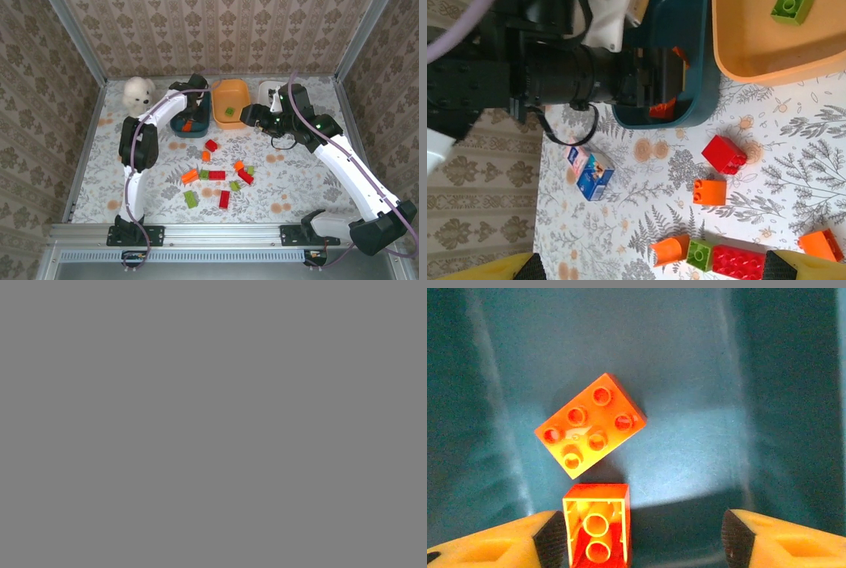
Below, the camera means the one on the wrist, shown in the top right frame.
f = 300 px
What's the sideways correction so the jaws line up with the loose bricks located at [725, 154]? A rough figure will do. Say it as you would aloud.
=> right by four inches
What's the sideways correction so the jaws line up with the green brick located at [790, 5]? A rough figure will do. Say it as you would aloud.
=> right by six inches
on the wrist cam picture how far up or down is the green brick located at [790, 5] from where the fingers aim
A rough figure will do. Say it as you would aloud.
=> up by three inches
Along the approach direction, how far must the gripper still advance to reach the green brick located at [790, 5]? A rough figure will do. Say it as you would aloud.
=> twelve inches
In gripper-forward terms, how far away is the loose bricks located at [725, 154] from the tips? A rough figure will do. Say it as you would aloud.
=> ten inches
